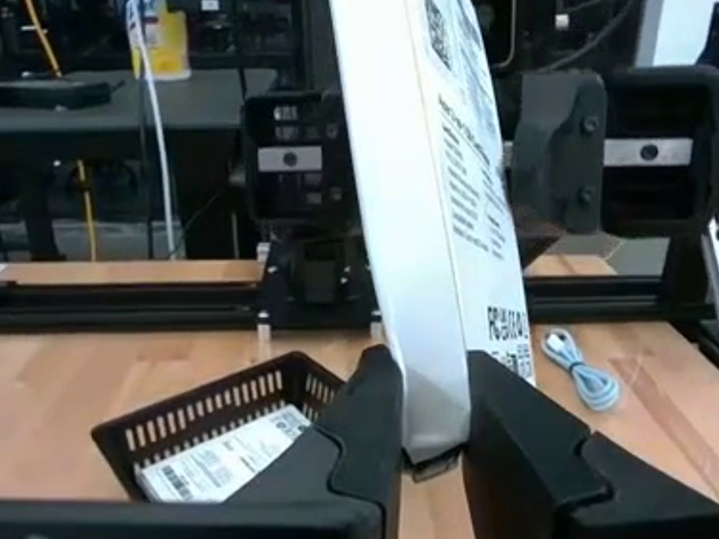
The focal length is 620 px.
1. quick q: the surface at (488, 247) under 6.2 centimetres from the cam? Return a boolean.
False
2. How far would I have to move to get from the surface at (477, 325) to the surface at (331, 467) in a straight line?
Estimated: 0.047 metres.
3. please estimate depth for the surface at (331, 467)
Depth: 0.064 metres.
